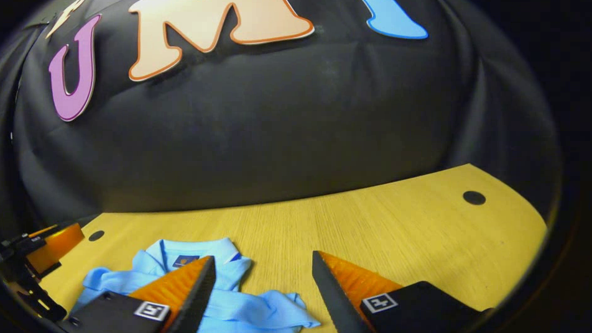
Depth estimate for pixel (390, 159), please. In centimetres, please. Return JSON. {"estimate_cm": 39.3}
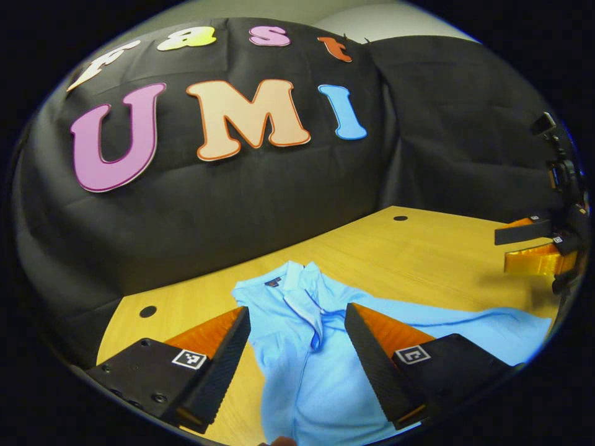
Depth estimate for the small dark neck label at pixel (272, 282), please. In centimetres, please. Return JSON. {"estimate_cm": 39.8}
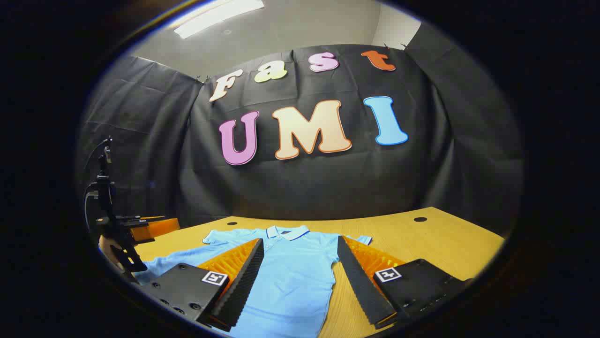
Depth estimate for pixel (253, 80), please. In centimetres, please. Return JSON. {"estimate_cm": 78.9}
